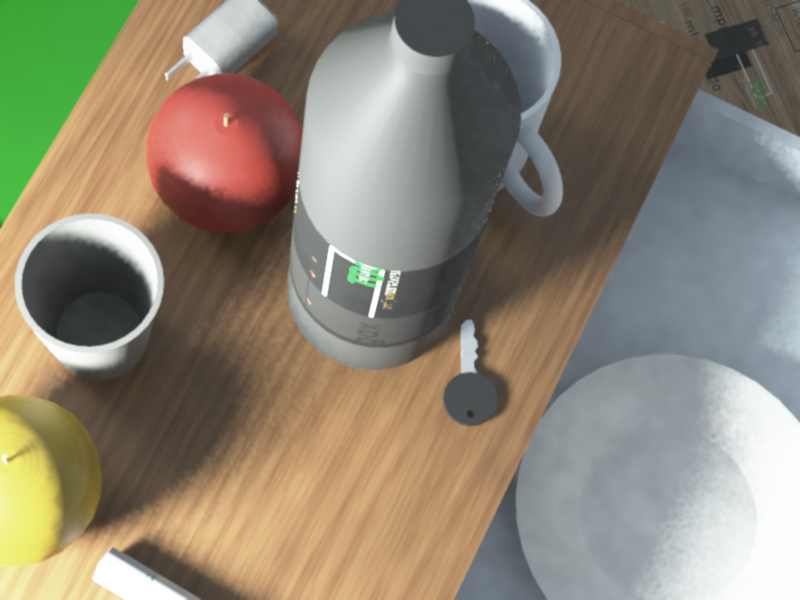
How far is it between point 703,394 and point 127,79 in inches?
14.17

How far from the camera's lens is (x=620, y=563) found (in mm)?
1045

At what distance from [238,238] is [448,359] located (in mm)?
127

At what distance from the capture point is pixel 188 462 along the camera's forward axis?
0.965 metres

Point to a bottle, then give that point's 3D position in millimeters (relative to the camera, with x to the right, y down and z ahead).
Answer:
(397,180), at (-1, -47, 760)

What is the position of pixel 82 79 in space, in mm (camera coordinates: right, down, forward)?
(-243, -169, 1474)

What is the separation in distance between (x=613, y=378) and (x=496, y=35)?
8.02 inches

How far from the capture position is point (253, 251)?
1004 mm

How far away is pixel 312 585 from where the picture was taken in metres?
0.952

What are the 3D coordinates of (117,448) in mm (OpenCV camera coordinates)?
(-142, 74, 964)

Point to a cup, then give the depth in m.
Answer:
[91,293], 0.984 m

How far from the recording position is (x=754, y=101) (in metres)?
2.558

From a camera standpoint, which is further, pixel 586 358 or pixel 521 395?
pixel 586 358

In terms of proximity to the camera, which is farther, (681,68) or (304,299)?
(681,68)

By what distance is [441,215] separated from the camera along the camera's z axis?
78.2cm

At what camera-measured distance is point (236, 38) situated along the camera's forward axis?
101.4cm

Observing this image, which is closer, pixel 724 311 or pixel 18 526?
pixel 18 526

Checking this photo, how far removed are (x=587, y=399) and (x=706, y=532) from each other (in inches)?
3.83

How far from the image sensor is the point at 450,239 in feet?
2.684
